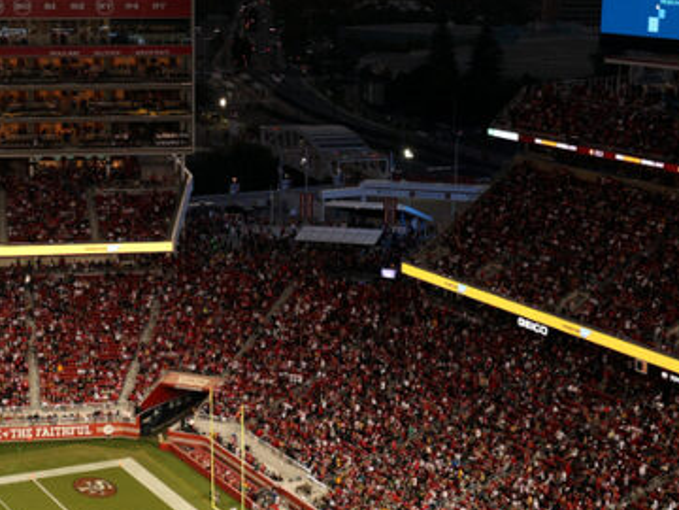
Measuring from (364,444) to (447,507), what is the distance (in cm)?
473

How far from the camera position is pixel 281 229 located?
2361 inches

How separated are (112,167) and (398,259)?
1242 centimetres

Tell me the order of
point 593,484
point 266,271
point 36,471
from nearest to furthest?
point 593,484
point 36,471
point 266,271

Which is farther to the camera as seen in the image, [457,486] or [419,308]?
[419,308]

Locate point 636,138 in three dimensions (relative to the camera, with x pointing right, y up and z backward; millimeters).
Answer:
(9410, 3682, -44648)

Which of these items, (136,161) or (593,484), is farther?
(136,161)

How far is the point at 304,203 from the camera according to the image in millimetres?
58386

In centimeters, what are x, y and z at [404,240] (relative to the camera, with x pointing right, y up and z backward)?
(257, 56, -5529)

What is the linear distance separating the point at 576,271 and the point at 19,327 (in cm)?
2004

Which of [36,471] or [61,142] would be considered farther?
[61,142]

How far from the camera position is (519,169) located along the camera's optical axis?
49853 millimetres

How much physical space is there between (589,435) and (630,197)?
10184 millimetres

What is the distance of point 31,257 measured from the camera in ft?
172

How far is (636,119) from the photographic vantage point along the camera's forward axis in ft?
149

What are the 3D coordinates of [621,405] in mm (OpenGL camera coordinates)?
(7732, -4136, -38495)

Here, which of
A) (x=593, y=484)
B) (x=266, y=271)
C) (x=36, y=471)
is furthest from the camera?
(x=266, y=271)

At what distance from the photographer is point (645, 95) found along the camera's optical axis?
155 ft

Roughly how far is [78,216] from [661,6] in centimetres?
2324

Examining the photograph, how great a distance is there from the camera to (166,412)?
4682 cm

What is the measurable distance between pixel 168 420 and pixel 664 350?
1741cm

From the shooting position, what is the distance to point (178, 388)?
47.4 meters

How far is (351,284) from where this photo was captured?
50.6 m
